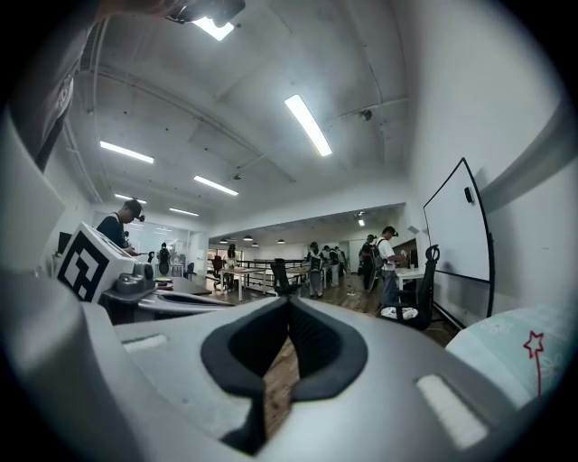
Q: Checking: how far is the point at x=220, y=244 from my camera right now in m?
A: 5.81
Q: From the camera's point of view, is the point at x=314, y=208 or the point at x=227, y=232 farther away?
A: point at x=227, y=232
Q: How far is it from the point at x=247, y=197 over to the point at x=314, y=208 in m?
A: 3.02
Q: Distance of the point at x=247, y=197 from the lens in m?
A: 5.33
